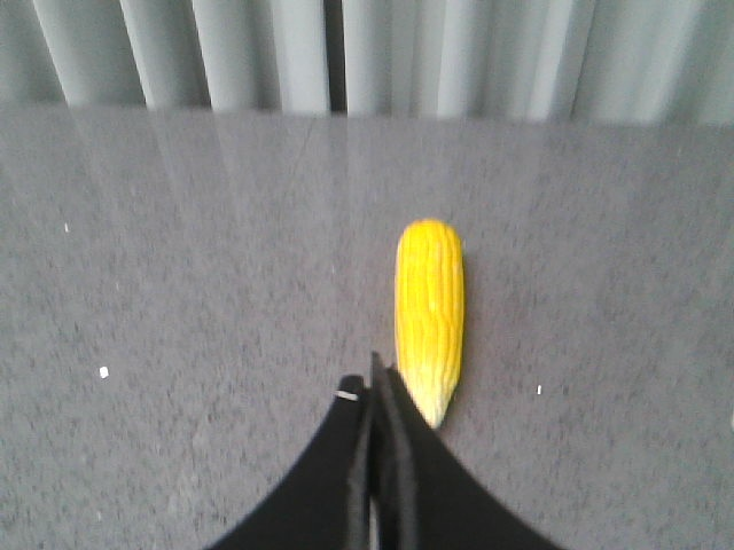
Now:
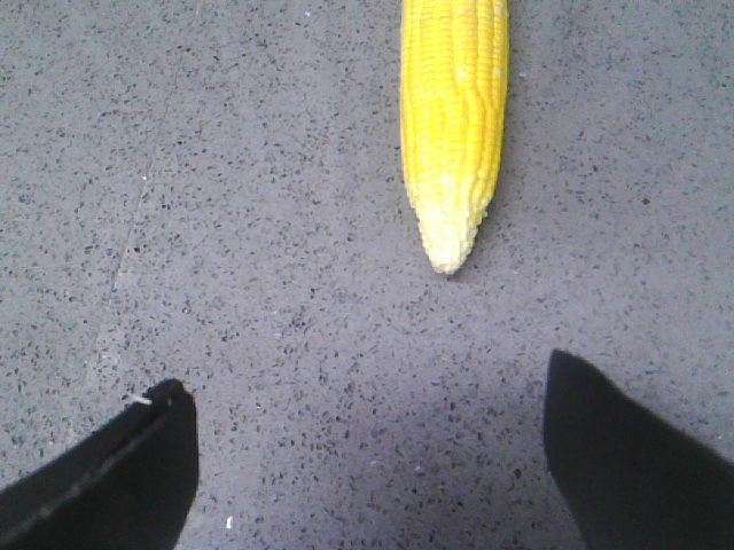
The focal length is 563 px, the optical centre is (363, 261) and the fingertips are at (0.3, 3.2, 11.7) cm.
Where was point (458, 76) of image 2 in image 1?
[431, 308]
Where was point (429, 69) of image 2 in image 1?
[413, 303]
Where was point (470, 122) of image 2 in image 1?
[439, 335]
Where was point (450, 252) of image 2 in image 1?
[429, 415]
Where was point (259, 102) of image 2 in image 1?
[299, 323]
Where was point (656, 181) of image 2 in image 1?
[572, 378]
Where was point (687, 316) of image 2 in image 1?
[599, 469]
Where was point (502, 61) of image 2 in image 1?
[459, 299]
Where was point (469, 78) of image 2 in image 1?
[438, 309]
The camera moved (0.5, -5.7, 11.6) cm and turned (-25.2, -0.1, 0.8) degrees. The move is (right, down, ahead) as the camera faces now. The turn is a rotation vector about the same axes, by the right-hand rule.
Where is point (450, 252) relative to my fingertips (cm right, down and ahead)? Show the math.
In image 1: (429, 415)
Lens distortion: small
Without the rotation = (429, 415) rotated by (25.2, 0.1, -0.8) degrees = (429, 162)
Disparity in y = 162 − 252 = -90 px
Pixels from centre = 162 − 261 = -99 px
Depth = (focal length × move down − pixels from centre × move ahead) ÷ disparity = (563 × (-5.7) − (-99) × 11.6) ÷ (-90) = (-3209.1 − (-1148.4)) ÷ (-90) = -2060.7 ÷ (-90) = 22.9 cm
Right of the camera = (x − centre x) × depth ÷ focal length = (450 − 363) × 22.9 ÷ 563 = 3.5 cm
Down from the camera = (y − centre y) × depth ÷ focal length = (252 − 261) × 22.9 ÷ 563 = -0.4 cm
From the fingertips = (right, down, depth) − fingertips = (3.5, -0.4, 22.9) − (0.3, 3.2, 11.7) = (3.2, -3.6, 11.2) cm
Between the fingers? no
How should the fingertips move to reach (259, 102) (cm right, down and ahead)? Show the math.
In image 1: (299, 323)
Lens distortion: small
Without the rotation = (299, 323) rotated by (25.2, 0.1, -0.8) degrees = (296, 69)
Disparity in x = 296 − 259 = 37 px
Pixels from centre = 296 − 363 = -67 px
Depth = (focal length × move right − pixels from centre × move ahead) ÷ disparity = (563 × 0.5 − (-67) × 11.6) ÷ 37 = (281.5 − (-777.2)) ÷ 37 = 1058.7 ÷ 37 = 28.6 cm
Right of the camera = (x − centre x) × depth ÷ focal length = (259 − 363) × 28.6 ÷ 563 = -5.3 cm
Down from the camera = (y − centre y) × depth ÷ focal length = (102 − 261) × 28.6 ÷ 563 = -8.1 cm
From the fingertips = (right, down, depth) − fingertips = (-5.3, -8.1, 28.6) − (0.3, 3.2, 11.7) = (-5.6, -11.3, 16.9) cm
Between the fingers? no
